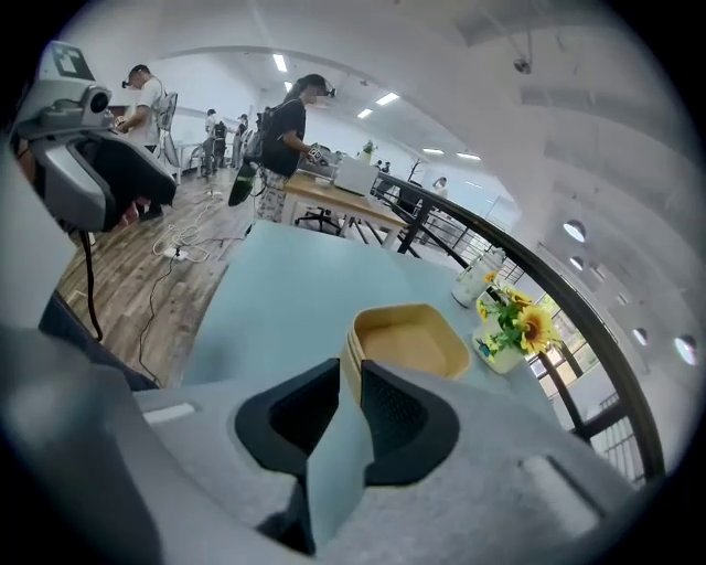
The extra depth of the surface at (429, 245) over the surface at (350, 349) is 11ft.
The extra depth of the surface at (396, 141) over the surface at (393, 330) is 14ft.
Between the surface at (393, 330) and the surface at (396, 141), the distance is 20ft.
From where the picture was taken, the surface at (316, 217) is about 8ft away.
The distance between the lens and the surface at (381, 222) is 3ft.
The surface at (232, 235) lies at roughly 5ft from the camera.
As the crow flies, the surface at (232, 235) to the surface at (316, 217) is 4ft.
